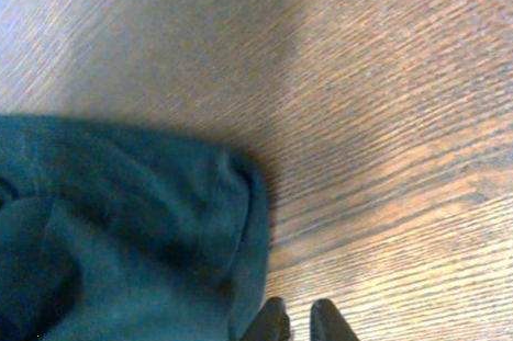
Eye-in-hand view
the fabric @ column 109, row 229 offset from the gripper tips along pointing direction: 11.4 cm
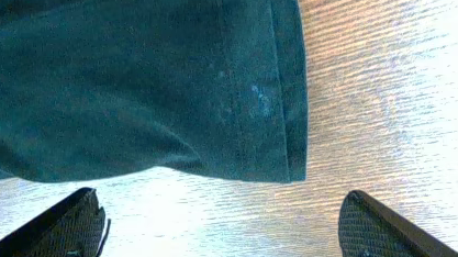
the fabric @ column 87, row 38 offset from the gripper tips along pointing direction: 9.9 cm
